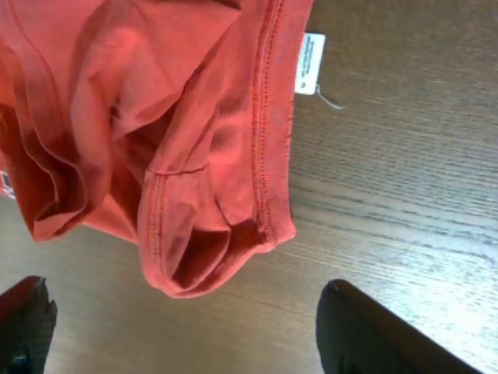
(1) Say the move that gets the fingers lined up with the orange-red garment seen at (43,36). Roughly is fine.
Solution: Left: 8 cm and up: 2 cm.
(2) How far to go forward till I'm level with the orange-red garment seen at (43,36)? Roughly is fine.
Solution: 17 cm.
